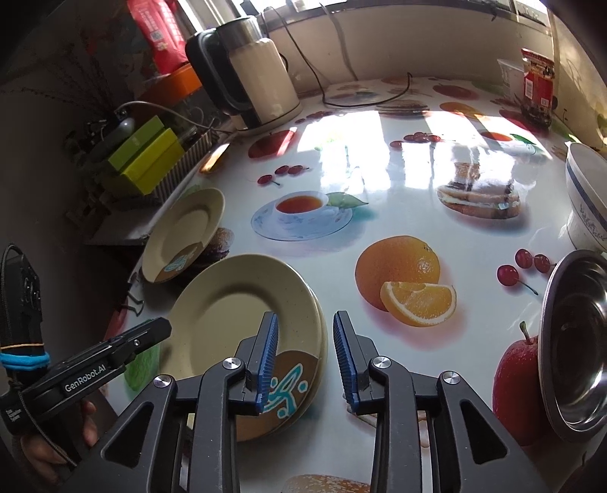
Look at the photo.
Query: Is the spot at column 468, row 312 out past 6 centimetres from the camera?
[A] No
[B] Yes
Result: [B]
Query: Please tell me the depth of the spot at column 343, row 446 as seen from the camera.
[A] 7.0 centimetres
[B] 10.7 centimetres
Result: [B]
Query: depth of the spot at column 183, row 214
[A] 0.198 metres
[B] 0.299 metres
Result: [B]
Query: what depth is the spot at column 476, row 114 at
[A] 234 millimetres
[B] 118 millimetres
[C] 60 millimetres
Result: [A]
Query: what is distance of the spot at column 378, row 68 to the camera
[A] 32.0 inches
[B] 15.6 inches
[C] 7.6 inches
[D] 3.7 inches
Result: [B]
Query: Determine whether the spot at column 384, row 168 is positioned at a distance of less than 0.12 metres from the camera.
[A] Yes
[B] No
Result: [B]
